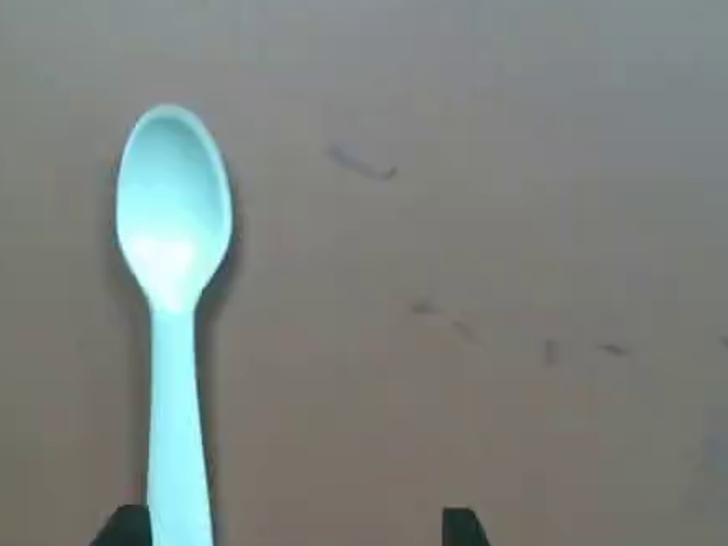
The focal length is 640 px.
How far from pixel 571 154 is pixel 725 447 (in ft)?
0.341

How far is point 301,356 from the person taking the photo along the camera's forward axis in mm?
193

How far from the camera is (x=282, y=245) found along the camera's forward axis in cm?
18.9

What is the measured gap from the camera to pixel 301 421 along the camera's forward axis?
194 millimetres

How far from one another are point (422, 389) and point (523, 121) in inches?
3.32

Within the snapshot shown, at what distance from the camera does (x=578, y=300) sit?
19.5cm

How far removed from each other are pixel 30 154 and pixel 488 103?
5.28 inches

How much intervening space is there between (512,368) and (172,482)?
0.108m

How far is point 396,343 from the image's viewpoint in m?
0.193

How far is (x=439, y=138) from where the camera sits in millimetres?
189

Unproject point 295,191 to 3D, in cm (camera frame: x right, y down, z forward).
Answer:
(-2.0, -2.4, 18.8)

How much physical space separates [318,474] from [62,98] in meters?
0.135

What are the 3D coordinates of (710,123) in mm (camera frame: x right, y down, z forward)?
(101, -43, 192)

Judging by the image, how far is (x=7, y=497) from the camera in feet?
0.633

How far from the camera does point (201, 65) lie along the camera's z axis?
18.4 cm

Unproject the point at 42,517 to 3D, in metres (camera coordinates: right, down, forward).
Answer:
(-0.102, 0.077, 0.194)

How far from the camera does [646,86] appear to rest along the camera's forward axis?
190 mm

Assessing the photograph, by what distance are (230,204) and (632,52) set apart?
0.404 feet
